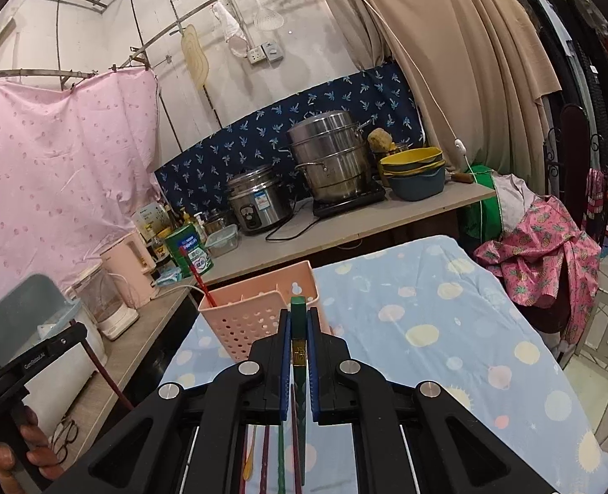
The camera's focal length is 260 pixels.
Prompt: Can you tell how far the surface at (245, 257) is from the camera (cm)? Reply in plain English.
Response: From the viewpoint of this photo, the surface at (245, 257) is 90.9 cm away.

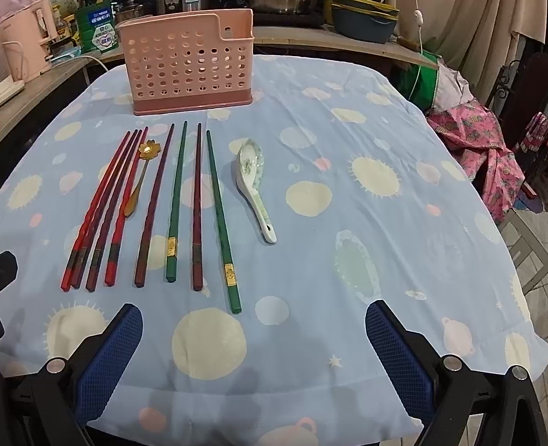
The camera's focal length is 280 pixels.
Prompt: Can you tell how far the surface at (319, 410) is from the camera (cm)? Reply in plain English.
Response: From the viewpoint of this photo, the surface at (319, 410) is 15.0 cm away.

